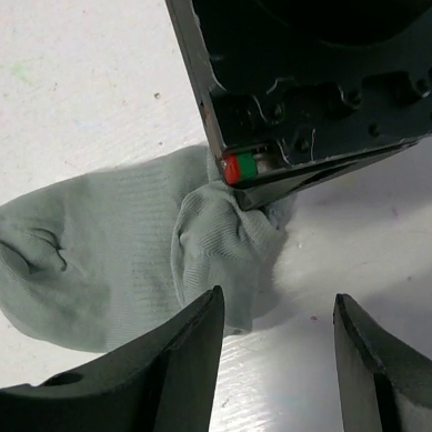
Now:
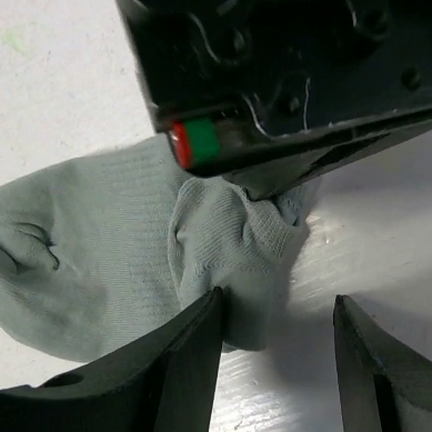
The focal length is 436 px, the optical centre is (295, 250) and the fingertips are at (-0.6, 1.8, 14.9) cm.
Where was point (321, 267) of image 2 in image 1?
[296, 266]
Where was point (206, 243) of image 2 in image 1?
[205, 245]
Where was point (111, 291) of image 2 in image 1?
[114, 288]
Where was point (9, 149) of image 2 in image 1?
[15, 166]
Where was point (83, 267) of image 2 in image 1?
[89, 268]
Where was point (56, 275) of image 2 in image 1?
[64, 275]
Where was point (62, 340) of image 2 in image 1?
[70, 332]
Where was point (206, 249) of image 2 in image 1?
[205, 249]
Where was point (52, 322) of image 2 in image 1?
[62, 315]
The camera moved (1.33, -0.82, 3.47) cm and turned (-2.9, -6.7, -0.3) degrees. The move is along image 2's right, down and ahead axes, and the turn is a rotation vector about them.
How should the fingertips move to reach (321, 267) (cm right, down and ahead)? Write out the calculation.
Match in image 1: (296, 266)
Lens distortion: small
With the camera's turn undone = (296, 266) rotated by (2.9, 6.7, 0.3) degrees = (347, 244)
Shift in x = 347 - 321 = 26 px
Pixels from centre = 347 - 295 = 52 px
Depth = (focal length · move right - pixels from centre · move ahead) / shift = (436 · 1.33 - 52 · 3.47) / 26 = (579.88 - 180.44) / 26 = 399.44 / 26 = 15.4 cm
Right of the camera = (x - centre x) · depth / focal length = (321 - 295) · 15.4 / 436 = 0.9 cm
Down from the camera = (y - centre y) · depth / focal length = (267 - 250) · 15.4 / 436 = 0.6 cm
From the fingertips = (right, down, depth) - fingertips = (0.9, 0.6, 15.4) - (-0.6, 1.8, 14.9) = (1.5, -1.2, 0.5) cm
Would closing now pinch that exact spot? maybe
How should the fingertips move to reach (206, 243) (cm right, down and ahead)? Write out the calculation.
Match in image 1: (205, 245)
Lens distortion: small
With the camera's turn undone = (205, 245) rotated by (2.9, 6.7, 0.3) degrees = (257, 223)
Shift in x = 257 - 206 = 51 px
Pixels from centre = 257 - 295 = -38 px
Depth = (focal length · move right - pixels from centre · move ahead) / shift = (436 · 1.33 - (-38) · 3.47) / 51 = (579.88 - (-131.86)) / 51 = 711.74 / 51 = 14.0 cm
Right of the camera = (x - centre x) · depth / focal length = (206 - 295) · 14.0 / 436 = -2.9 cm
Down from the camera = (y - centre y) · depth / focal length = (243 - 250) · 14.0 / 436 = -0.2 cm
From the fingertips = (right, down, depth) - fingertips = (-2.9, -0.2, 14.0) - (-0.6, 1.8, 14.9) = (-2.3, -2.0, -0.9) cm
Would closing now pinch that exact spot? no
